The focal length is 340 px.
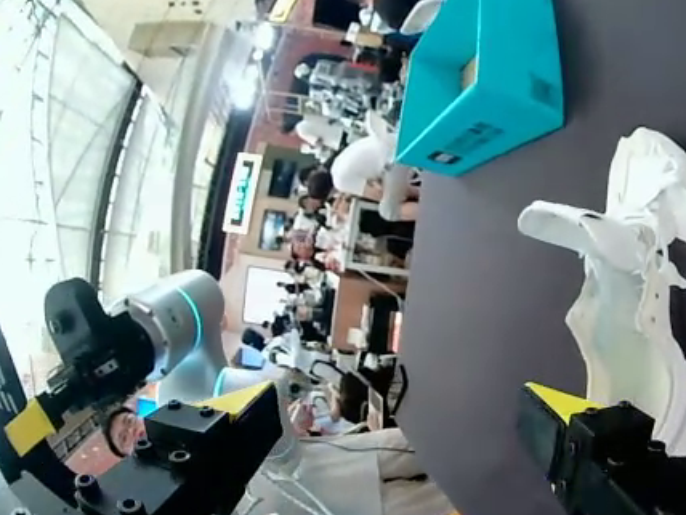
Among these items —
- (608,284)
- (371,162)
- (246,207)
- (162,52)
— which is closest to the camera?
(608,284)

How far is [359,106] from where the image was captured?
4.522 m

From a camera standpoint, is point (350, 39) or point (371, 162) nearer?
point (371, 162)

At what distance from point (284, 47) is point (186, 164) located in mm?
2799

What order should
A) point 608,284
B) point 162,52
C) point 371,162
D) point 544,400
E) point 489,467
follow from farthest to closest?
point 162,52 → point 371,162 → point 489,467 → point 608,284 → point 544,400

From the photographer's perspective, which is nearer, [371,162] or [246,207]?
[371,162]

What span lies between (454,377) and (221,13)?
263.31 inches

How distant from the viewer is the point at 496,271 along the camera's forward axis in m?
0.495

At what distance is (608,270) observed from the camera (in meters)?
0.181

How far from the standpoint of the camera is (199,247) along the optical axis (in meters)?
6.534

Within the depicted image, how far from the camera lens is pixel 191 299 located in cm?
38.5

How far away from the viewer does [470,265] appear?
0.586 metres

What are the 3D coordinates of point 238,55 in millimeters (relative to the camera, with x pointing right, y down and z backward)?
(-2145, -3784, -5384)

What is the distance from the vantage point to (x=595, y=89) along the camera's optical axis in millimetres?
288

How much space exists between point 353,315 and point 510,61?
2.540m

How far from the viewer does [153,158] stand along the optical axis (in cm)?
528.8

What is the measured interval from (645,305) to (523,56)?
1.201 feet

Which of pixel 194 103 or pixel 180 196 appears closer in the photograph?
pixel 194 103

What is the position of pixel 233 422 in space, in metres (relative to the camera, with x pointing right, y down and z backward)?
(-0.032, 0.044, -0.081)

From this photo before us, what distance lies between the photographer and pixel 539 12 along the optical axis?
0.349m

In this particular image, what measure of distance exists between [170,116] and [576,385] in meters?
6.648

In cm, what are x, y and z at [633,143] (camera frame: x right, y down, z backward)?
(23.6, -10.0, -19.1)

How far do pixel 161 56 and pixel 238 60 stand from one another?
1526 mm
